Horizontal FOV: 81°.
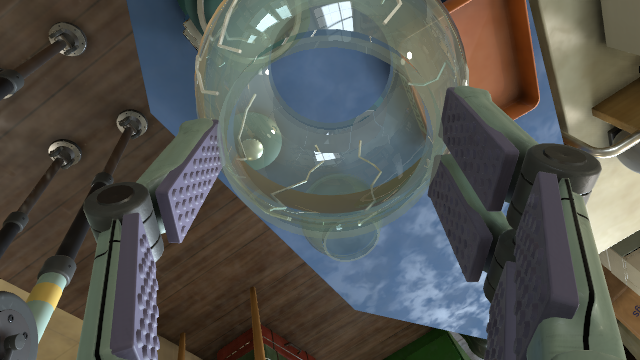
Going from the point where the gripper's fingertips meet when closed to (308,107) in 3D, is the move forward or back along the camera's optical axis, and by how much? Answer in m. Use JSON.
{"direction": "forward", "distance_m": 0.390}

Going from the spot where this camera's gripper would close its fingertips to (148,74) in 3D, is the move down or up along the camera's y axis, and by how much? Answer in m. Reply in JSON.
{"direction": "up", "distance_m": 0.119}

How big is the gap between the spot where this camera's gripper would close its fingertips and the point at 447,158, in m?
0.04

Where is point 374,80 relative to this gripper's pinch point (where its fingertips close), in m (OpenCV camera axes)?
(0.072, -0.130, 0.391)

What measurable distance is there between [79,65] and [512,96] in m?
1.23

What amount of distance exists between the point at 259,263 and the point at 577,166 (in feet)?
5.85

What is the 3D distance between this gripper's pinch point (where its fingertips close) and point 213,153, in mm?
40

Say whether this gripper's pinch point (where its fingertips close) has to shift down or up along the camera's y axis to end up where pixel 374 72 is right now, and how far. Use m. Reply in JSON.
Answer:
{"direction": "up", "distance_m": 0.140}

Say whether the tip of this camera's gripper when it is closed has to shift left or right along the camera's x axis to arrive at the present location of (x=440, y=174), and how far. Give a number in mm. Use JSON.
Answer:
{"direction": "right", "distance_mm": 40}

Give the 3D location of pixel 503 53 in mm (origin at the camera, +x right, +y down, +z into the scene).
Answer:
(262, -181, 541)

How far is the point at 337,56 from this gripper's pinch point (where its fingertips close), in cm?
39.4

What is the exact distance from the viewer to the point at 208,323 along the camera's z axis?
191.6cm

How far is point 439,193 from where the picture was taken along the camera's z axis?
138 millimetres

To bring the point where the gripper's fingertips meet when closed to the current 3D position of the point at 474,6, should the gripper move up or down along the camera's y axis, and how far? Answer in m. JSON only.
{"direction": "up", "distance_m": 0.220}

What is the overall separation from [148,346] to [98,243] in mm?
30

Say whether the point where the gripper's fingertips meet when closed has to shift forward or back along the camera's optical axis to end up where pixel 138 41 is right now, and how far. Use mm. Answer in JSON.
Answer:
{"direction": "forward", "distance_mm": 301}

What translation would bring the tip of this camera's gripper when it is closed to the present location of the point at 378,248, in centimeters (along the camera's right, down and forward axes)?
(10.4, 13.2, 56.5)

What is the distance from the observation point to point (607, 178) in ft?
2.68

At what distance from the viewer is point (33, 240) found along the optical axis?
1.46 m

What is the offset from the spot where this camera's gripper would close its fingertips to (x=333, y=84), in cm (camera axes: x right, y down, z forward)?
(1.5, -12.2, 38.1)
